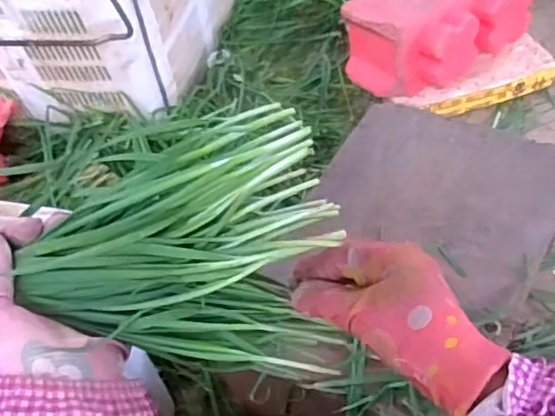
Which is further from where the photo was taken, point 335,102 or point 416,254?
point 335,102

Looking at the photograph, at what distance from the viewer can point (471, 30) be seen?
3.286 feet

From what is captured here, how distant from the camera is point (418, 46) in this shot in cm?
99.9

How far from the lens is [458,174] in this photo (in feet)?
2.346

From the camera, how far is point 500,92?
1.063 meters

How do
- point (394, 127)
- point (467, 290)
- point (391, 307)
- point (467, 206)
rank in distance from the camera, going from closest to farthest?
point (391, 307) < point (467, 290) < point (467, 206) < point (394, 127)

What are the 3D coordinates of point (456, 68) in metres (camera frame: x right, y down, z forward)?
(0.331, -0.252, 1.047)

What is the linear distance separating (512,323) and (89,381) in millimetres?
429

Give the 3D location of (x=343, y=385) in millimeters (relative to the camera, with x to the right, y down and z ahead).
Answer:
(66, 175, 540)

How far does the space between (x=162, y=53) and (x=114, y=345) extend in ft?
2.641

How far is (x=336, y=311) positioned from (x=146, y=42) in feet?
2.581

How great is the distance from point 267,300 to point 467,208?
1.310 feet

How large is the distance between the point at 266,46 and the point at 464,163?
72.5 centimetres

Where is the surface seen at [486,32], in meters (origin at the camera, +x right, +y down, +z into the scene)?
(0.389, -0.319, 1.057)

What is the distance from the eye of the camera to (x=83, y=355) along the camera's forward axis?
319 millimetres

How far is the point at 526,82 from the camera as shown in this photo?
3.502 ft

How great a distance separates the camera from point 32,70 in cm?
101.7

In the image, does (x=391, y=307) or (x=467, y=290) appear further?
(x=467, y=290)

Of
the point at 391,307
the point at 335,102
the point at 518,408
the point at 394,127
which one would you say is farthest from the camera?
the point at 335,102

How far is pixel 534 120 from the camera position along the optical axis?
1.054 metres

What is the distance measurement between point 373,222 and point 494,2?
1.927ft

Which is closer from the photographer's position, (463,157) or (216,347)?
(216,347)

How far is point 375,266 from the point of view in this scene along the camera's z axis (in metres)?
0.336
